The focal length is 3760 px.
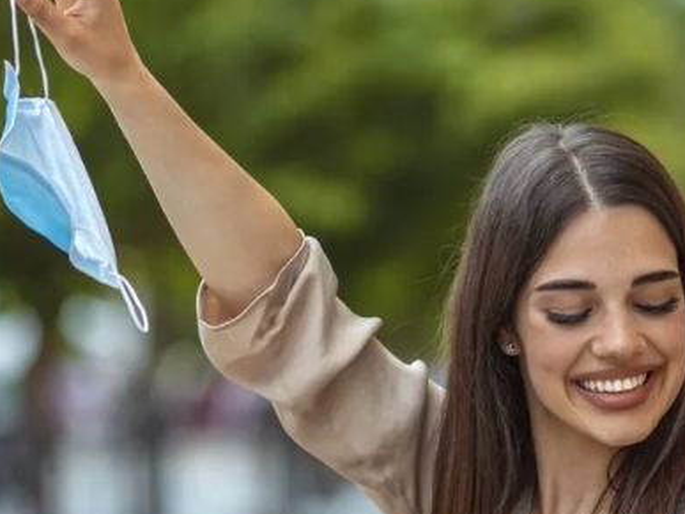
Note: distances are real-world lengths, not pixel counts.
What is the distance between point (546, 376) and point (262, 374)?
1.44 feet

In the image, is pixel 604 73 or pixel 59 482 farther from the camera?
pixel 604 73

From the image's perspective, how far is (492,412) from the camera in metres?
4.30

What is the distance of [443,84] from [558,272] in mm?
21017

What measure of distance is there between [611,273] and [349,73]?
19.2 metres

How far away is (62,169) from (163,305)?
2339cm

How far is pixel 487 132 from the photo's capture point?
27157 mm

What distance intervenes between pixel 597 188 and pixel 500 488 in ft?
1.32

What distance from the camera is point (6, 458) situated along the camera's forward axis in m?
26.2

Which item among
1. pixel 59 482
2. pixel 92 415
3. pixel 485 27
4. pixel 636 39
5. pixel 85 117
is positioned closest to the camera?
pixel 85 117

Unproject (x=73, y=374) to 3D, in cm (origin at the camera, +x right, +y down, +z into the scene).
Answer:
(-452, 198, 6303)

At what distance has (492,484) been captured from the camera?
4.28m

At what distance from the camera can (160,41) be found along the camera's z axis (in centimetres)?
1813

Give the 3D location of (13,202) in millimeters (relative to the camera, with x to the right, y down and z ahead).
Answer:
(-386, -63, 4396)

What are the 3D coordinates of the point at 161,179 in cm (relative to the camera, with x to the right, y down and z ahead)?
(-21, -9, 439)

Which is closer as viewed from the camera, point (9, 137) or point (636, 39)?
point (9, 137)

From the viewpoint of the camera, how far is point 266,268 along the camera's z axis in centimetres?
440

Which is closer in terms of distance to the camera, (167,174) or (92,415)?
(167,174)

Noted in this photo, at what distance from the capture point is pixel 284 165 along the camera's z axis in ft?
75.2

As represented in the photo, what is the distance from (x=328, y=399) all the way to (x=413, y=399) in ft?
0.35

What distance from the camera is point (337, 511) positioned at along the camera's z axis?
4150cm

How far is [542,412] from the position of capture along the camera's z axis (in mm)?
4267

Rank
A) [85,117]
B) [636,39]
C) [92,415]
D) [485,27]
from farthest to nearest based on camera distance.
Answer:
1. [92,415]
2. [636,39]
3. [485,27]
4. [85,117]
